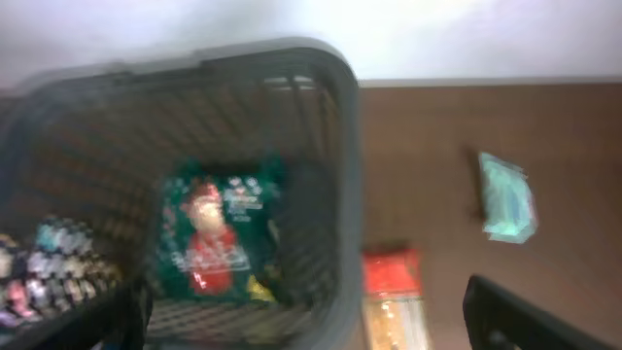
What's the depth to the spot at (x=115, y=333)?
Roughly 79 millimetres.
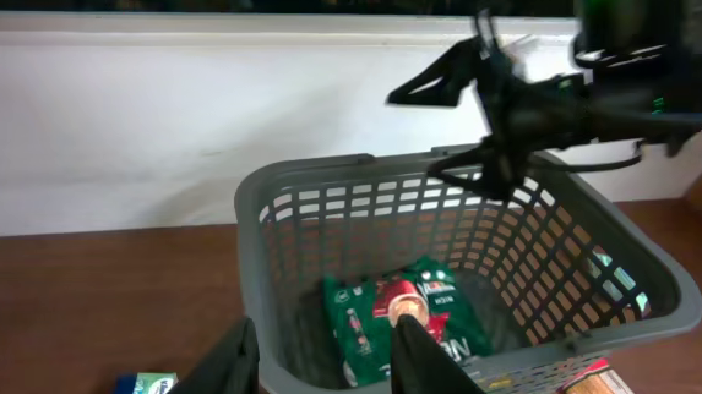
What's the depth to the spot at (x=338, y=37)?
Roughly 598 millimetres.
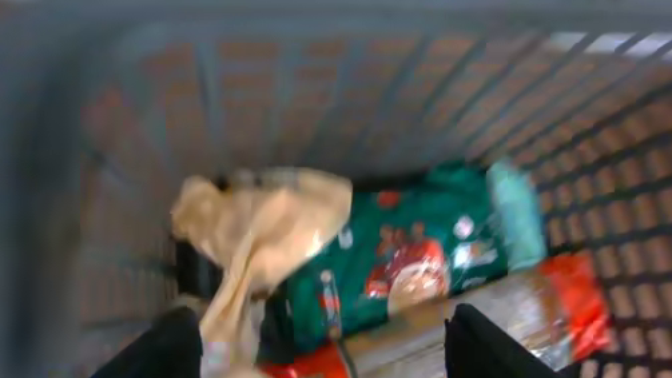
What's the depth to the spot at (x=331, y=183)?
Roughly 349 millimetres.
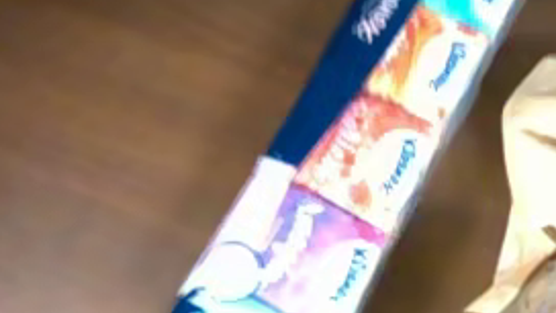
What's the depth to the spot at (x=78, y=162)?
Roughly 406 millimetres.
